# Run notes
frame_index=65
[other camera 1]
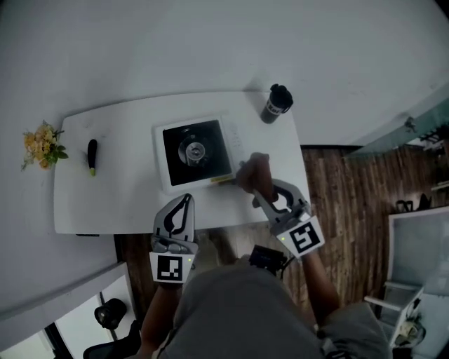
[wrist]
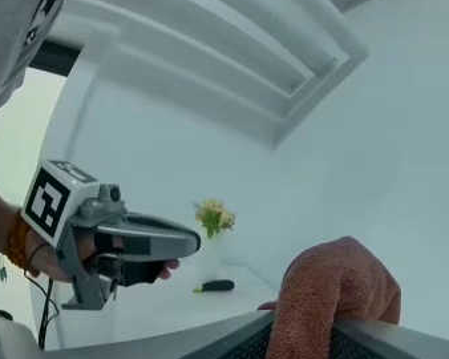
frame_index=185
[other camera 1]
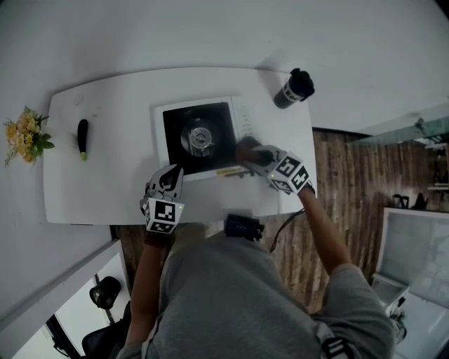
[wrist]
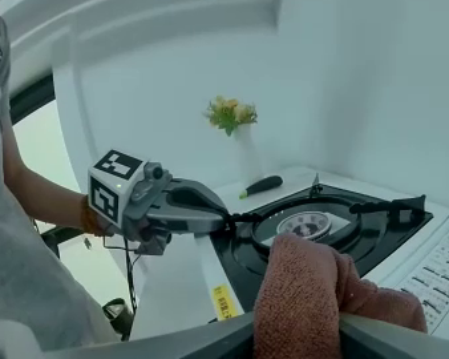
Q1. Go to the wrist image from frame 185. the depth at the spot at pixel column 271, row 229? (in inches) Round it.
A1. Around 10 in.

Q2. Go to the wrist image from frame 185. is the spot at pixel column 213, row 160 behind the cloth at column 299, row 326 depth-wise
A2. yep

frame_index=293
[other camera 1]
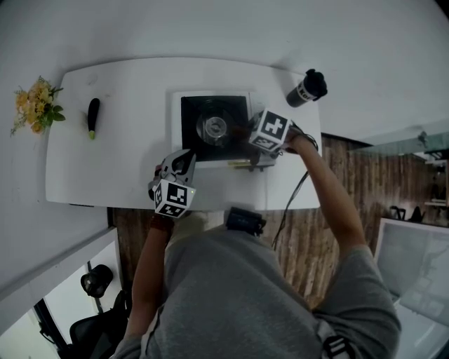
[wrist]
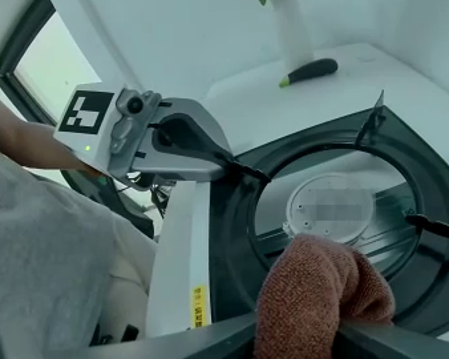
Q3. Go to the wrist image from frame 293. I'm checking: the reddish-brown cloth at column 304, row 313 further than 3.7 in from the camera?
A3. nope

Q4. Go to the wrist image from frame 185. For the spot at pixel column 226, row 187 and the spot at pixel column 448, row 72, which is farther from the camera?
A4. My answer is the spot at pixel column 226, row 187.

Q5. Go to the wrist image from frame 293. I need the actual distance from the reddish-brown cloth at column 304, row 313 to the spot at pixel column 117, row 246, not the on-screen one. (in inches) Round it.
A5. Around 17 in.

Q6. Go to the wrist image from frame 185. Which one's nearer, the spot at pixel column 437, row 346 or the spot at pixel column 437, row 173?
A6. The spot at pixel column 437, row 346 is closer.

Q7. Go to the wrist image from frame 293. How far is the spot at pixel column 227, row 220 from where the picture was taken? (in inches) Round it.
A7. I'd say 7 in.

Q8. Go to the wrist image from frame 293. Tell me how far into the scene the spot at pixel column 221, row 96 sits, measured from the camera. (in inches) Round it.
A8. Close to 26 in.

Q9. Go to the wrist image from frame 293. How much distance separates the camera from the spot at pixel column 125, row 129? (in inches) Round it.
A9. Its depth is about 9 in.

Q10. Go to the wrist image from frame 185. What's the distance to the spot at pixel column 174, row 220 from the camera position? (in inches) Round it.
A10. Close to 11 in.

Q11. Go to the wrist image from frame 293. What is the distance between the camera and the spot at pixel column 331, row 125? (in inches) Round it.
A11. Roughly 8 in from the viewpoint.

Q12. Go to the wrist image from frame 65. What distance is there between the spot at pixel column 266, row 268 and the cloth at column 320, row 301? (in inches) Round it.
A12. It's about 37 in.

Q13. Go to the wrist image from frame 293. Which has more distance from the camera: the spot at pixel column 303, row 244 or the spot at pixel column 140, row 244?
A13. The farther one is the spot at pixel column 140, row 244.

